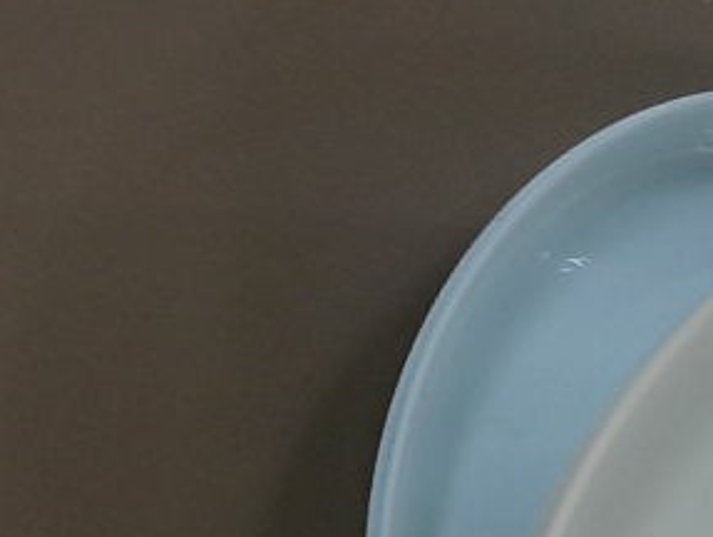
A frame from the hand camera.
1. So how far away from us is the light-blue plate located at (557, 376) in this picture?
I'd say 22 cm.
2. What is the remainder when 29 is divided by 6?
The remainder is 5.
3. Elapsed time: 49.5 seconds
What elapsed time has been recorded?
The recorded elapsed time is 49.5 seconds.
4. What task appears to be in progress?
Unclear; possibly handling or stacking dishes.
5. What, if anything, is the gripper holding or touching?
No gripper is visible in the photo, so no held or touched object can be identified.
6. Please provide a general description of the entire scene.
Part of a glossy, light-blue dish with a raised, rounded rim is visible against a plain, dark brown surface. A smooth, pale grey object with a curved edge appears in the lower right corner, overlapping the dish. The remainder of the surface is empty.
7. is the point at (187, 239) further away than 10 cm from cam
Yes
